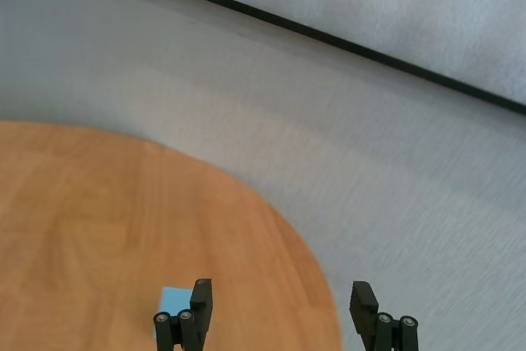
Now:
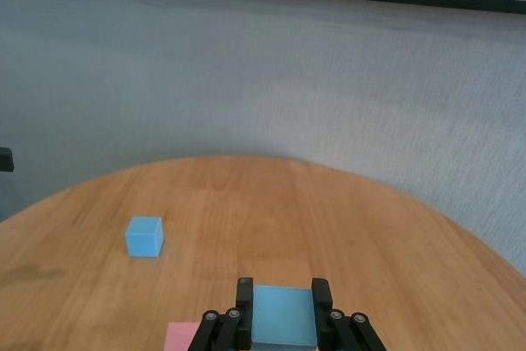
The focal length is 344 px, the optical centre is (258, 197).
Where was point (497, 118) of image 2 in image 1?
[314, 126]
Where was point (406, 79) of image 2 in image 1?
[248, 81]
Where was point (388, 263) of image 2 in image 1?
[203, 234]
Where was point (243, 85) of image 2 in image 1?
[106, 61]
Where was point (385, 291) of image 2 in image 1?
[191, 255]
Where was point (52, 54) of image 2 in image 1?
out of view
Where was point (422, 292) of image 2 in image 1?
[223, 258]
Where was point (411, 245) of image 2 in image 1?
[230, 222]
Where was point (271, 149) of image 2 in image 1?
[130, 129]
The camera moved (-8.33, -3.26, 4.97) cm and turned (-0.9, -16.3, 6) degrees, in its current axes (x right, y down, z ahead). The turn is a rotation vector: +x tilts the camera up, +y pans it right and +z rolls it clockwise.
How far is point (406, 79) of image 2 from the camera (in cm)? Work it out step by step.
Same point in image 1: (248, 81)
Lens distortion: small
Corrected for the turn = (248, 81) rotated by (0.9, 16.3, -6) degrees = (335, 68)
Shift in x = 335 - 406 = -71 px
Pixels from centre = 335 - 258 = 77 px
Depth = (focal length · move right - pixels from centre · move ahead) / shift = (344 · (-8.33) - 77 · 4.97) / (-71) = (-2865.52 - 382.69) / (-71) = -3248.21 / (-71) = 45.7 cm
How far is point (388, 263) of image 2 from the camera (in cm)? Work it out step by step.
Same point in image 1: (203, 234)
Lens distortion: small
Corrected for the turn = (203, 234) rotated by (0.9, 16.3, -6) degrees = (305, 229)
Shift in x = 305 - 388 = -83 px
Pixels from centre = 305 - 258 = 47 px
Depth = (focal length · move right - pixels from centre · move ahead) / shift = (344 · (-8.33) - 47 · 4.97) / (-83) = (-2865.52 - 233.59) / (-83) = -3099.11 / (-83) = 37.3 cm
